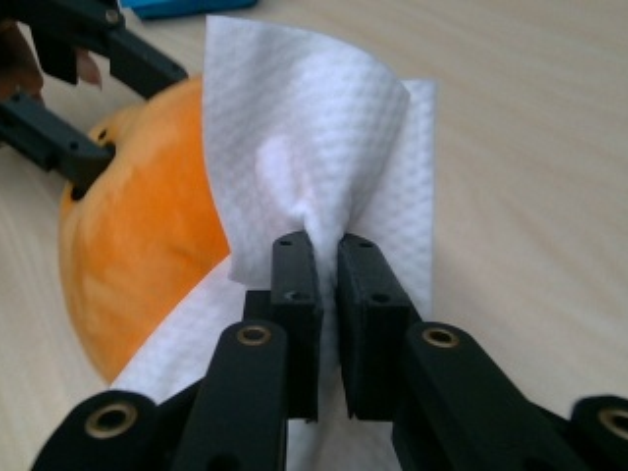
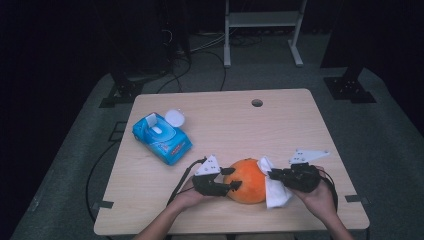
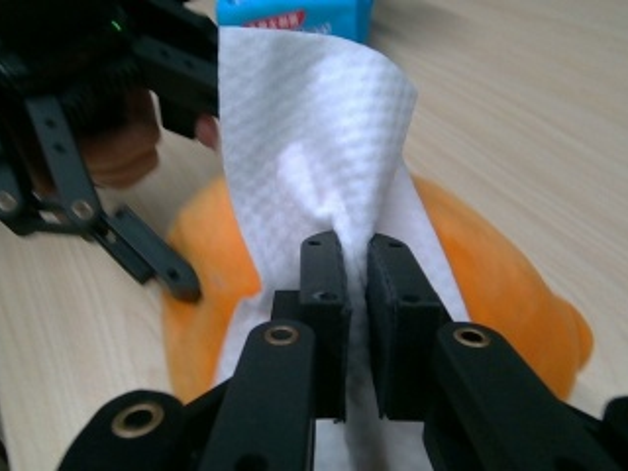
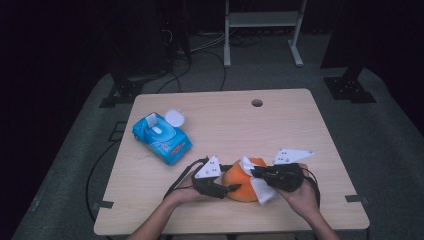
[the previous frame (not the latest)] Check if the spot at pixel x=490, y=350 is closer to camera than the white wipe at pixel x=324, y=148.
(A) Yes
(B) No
A
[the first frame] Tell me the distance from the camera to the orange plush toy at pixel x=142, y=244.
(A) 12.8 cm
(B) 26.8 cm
A
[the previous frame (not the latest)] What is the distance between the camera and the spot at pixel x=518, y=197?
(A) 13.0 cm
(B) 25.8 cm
B
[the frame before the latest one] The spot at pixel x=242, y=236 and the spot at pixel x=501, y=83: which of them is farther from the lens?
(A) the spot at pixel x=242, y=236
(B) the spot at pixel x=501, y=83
B
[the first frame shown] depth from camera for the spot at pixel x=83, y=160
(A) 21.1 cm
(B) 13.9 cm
B
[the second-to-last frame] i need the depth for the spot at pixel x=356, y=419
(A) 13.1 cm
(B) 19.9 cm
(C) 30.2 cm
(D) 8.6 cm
D
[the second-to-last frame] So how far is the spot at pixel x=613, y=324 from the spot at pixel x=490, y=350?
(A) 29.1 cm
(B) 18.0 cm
B
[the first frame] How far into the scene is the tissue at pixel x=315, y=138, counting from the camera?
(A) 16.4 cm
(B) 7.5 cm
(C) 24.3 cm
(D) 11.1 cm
D
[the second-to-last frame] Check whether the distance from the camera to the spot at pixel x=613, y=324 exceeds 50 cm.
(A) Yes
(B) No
B
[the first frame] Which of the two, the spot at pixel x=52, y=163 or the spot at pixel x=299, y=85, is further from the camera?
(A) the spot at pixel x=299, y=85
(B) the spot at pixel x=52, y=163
B
